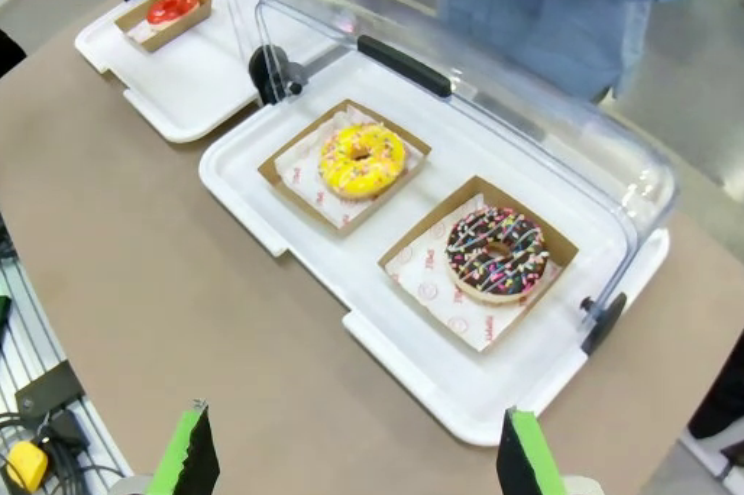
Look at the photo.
If detections are sorted by top-left-origin y in ascending order, which comes first, the yellow donut @ [364, 158] or the white paper liner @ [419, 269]?
=> the yellow donut
Seen by the camera, which item is not farther right, the yellow donut @ [364, 158] or the sprinkled donut @ [495, 248]?
=> the yellow donut
In which direction, leftward or rightward from the camera, would a sideways sweep of the sprinkled donut @ [495, 248] bring it into contact with the yellow donut @ [364, 158]?
=> leftward
If objects in the photo were listed from top to bottom, which of the white paper liner or the yellow donut @ [364, 158] would come later?
=> the white paper liner
